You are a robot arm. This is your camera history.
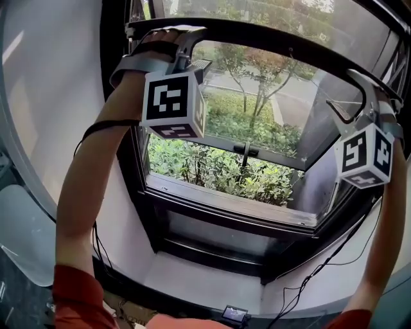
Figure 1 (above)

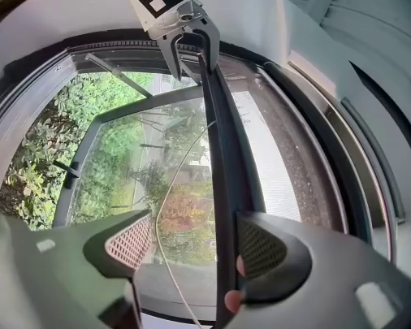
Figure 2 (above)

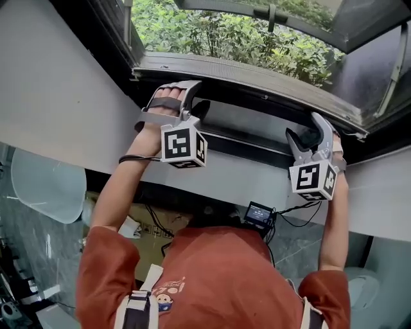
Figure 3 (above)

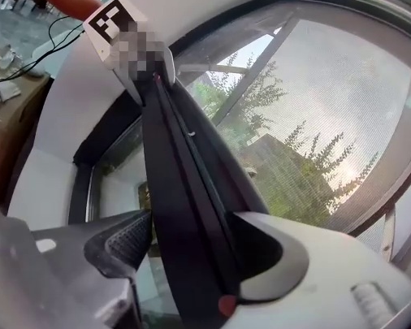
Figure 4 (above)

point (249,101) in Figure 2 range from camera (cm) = 41.0
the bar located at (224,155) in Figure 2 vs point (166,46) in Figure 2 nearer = bar located at (224,155) in Figure 2
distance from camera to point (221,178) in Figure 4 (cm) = 11.4
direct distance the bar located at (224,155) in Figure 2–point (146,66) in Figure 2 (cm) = 47.9
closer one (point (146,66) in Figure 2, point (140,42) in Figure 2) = point (140,42) in Figure 2
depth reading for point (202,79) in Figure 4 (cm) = 43.8
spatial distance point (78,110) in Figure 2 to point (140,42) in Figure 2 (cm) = 53.9
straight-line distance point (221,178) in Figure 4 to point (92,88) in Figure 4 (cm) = 52.9
